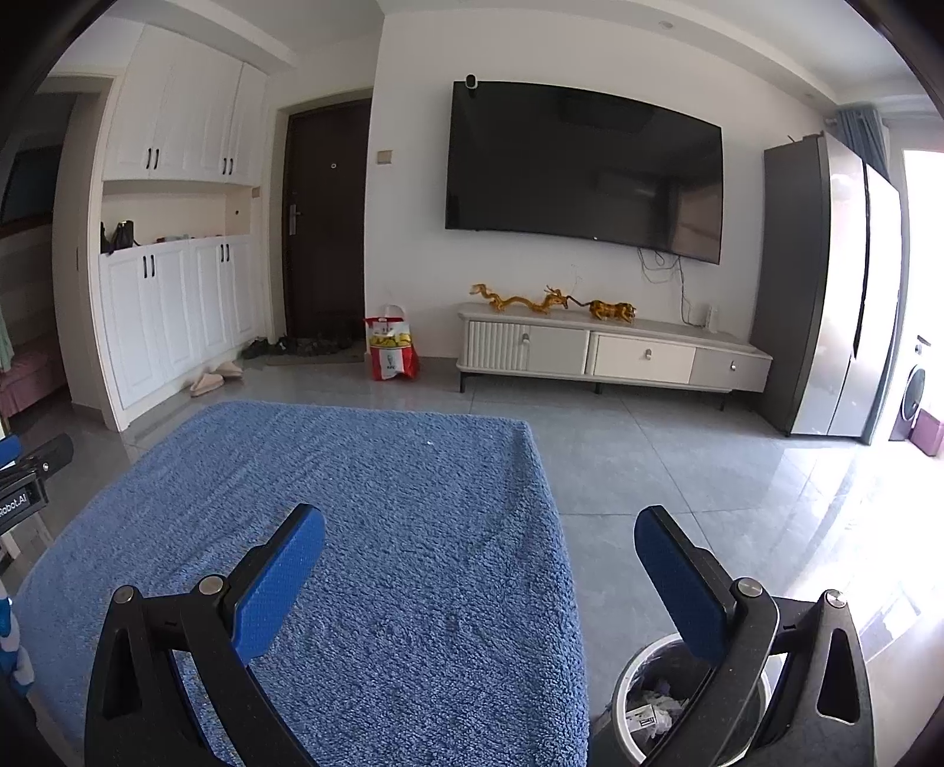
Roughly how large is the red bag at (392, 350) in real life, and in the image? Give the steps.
Physical size ≈ 31.4 cm
Edge pixels: (388, 316), (396, 375)
Apparent size = √((396 - 388)² + (375 - 316)²) = 60 px
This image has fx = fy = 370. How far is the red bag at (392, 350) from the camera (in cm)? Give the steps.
Depth = focal length × physical size / apparent size = 370 × 31.4 / 60 = 193.6 cm
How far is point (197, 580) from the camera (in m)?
0.229
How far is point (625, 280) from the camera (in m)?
1.819
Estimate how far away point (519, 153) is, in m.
1.541
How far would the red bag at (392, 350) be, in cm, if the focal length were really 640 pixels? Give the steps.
Depth = focal length × physical size / apparent size = 640 × 31.4 / 60 = 334.9 cm
